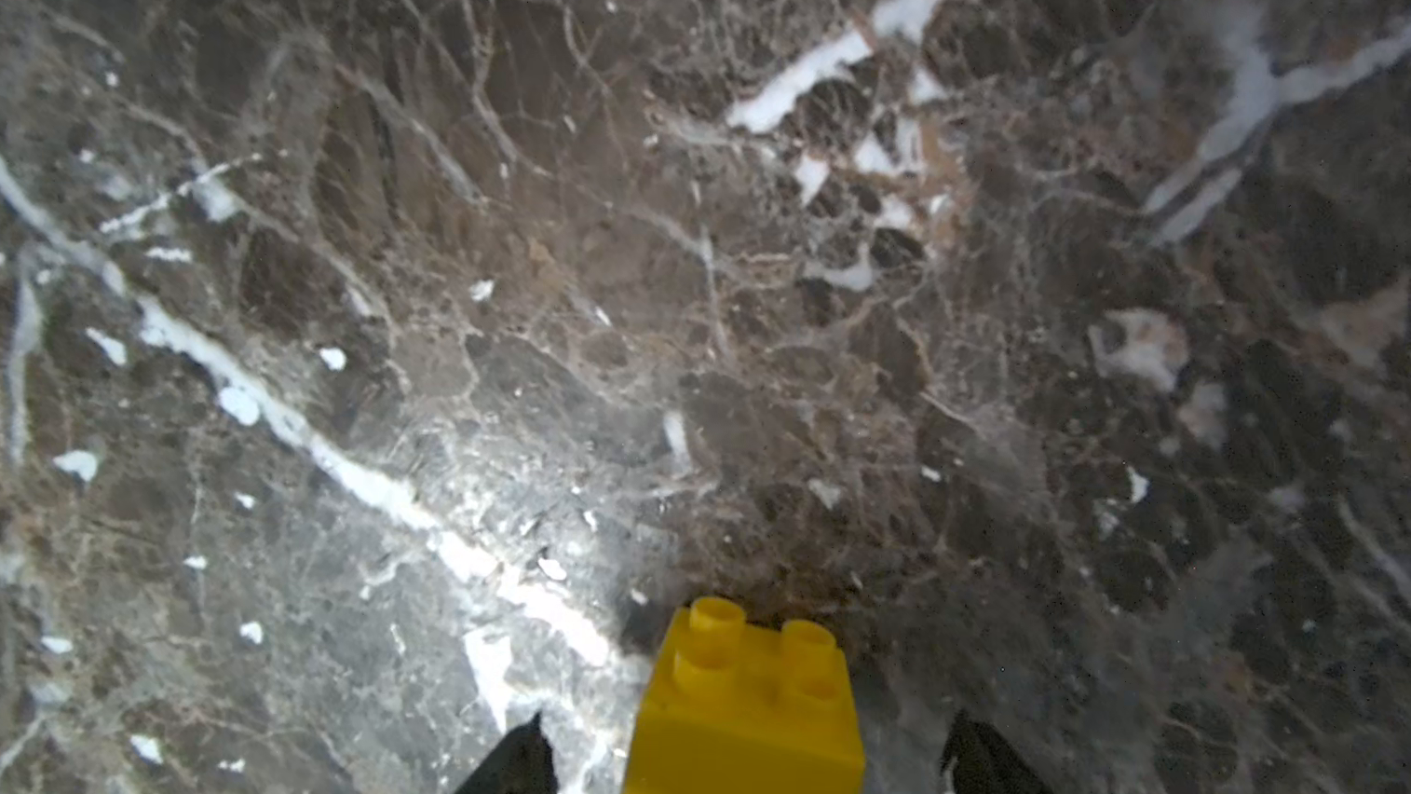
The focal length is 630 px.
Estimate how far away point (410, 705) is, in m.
0.122
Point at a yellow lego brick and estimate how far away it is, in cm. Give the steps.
Position in the image: (742, 785)
Endpoints: (640, 709), (863, 770)
Span in the image = √((863 - 640)² + (770 - 709)²) = 231 px
Real span ≈ 3.1 cm
Distance = focal length · real span / span in the image = 630 · 3.1 / 231 = 8.5 cm
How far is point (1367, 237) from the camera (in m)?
0.104
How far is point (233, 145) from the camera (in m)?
0.115
